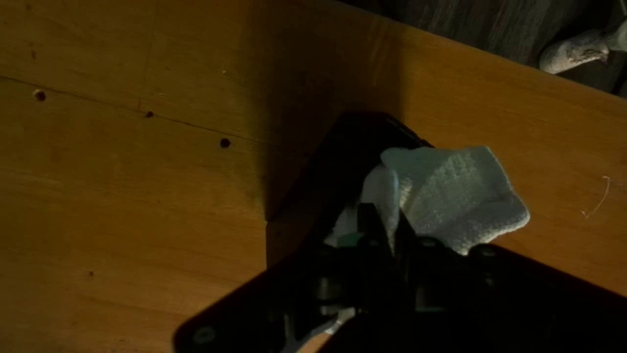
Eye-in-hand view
[INFO] pixel (210, 109) depth (from camera): 33 cm
[INFO] the towel located at (450, 193) depth (from camera): 17 cm
[INFO] pixel (44, 104) depth (from camera): 31 cm
[INFO] pixel (154, 47) depth (from camera): 31 cm
[INFO] pixel (107, 89) depth (from camera): 32 cm
[INFO] pixel (107, 130) depth (from camera): 32 cm
[INFO] point-to-point distance the towel located at (450, 193)–pixel (168, 119): 26 cm
